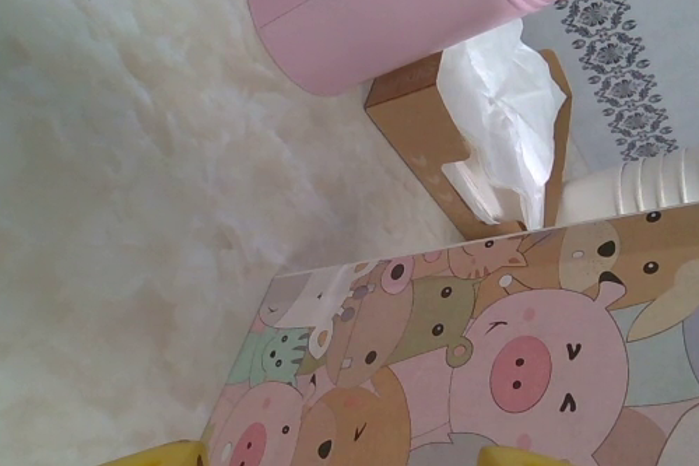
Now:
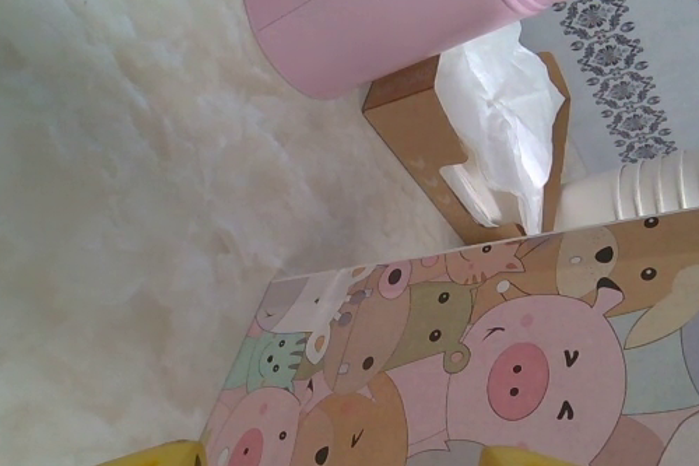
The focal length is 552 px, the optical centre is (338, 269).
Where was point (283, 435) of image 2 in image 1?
[285, 430]
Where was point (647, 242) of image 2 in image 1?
[650, 236]
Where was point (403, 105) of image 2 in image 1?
[405, 102]
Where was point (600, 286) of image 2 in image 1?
[602, 279]
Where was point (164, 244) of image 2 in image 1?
[167, 239]
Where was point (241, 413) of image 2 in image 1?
[244, 408]
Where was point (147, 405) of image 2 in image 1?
[150, 399]
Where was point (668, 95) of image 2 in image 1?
[670, 94]
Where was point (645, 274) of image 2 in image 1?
[647, 268]
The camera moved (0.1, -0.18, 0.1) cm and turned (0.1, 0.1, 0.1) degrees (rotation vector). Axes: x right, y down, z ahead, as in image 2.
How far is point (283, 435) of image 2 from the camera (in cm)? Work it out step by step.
Match in image 1: (285, 430)
Lens distortion: small
Without the rotation = (285, 430) rotated by (-0.1, -0.1, -0.1) degrees = (284, 431)
Shift in y = 431 - 435 = -4 px, too small to triangulate
Depth by eye ~ 23.0 cm
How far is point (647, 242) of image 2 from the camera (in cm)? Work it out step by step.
Match in image 1: (650, 236)
Lens distortion: small
Without the rotation = (650, 236) rotated by (-0.1, -0.1, -0.1) degrees = (649, 236)
Shift in y = 236 - 242 = -6 px, too small to triangulate
Depth by eye ~ 17.5 cm
